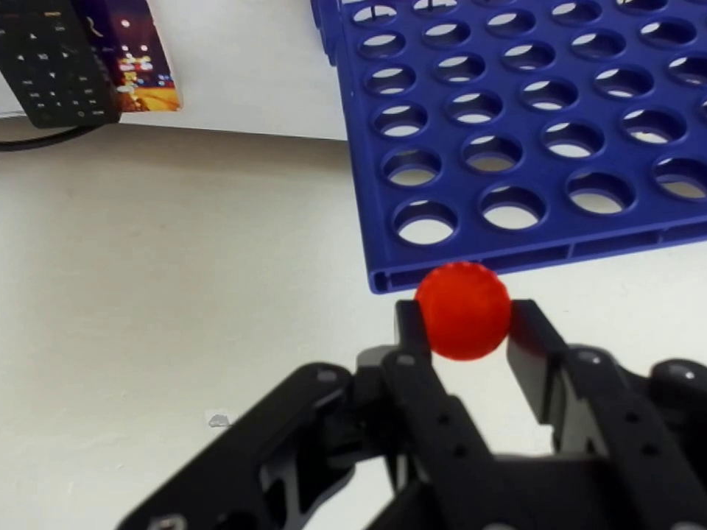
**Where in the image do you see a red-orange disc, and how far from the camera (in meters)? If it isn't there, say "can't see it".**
(462,308), 0.17 m

